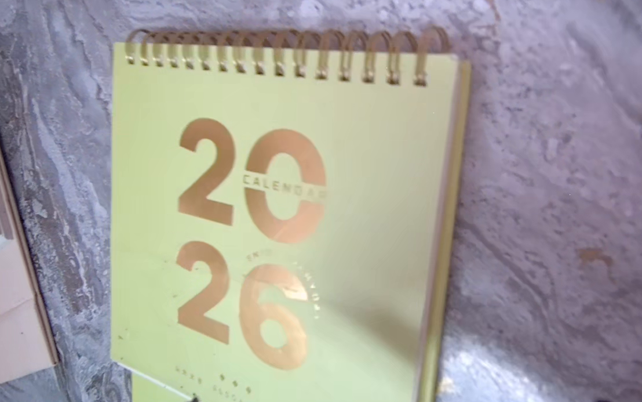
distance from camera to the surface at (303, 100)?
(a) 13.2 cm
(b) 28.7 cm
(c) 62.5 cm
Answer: (a)
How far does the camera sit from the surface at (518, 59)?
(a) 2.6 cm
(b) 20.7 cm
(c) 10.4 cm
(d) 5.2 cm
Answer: (c)
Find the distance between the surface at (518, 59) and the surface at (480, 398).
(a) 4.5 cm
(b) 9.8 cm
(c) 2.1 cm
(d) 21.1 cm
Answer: (b)
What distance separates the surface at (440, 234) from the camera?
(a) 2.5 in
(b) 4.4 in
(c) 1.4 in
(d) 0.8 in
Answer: (b)
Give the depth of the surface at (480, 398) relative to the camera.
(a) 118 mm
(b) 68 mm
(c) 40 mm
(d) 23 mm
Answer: (a)
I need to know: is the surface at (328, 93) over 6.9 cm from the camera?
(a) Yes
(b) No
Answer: (a)
